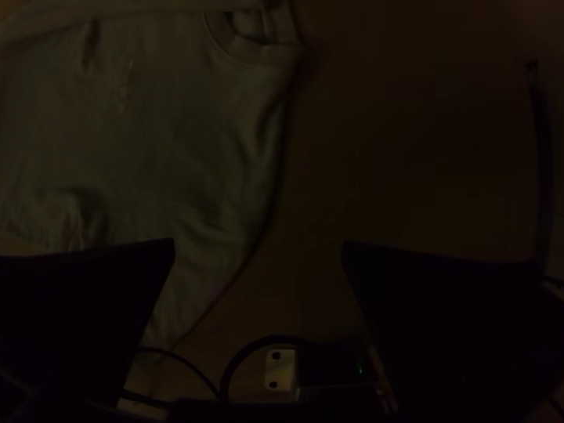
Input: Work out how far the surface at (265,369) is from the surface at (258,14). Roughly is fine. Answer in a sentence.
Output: The segment joining the surface at (265,369) and the surface at (258,14) has a length of 13 in.
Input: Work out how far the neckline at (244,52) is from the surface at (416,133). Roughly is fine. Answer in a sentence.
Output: The segment joining the neckline at (244,52) and the surface at (416,133) has a length of 6 in.
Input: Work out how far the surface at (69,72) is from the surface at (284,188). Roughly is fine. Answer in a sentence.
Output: The segment joining the surface at (69,72) and the surface at (284,188) has a length of 11 in.
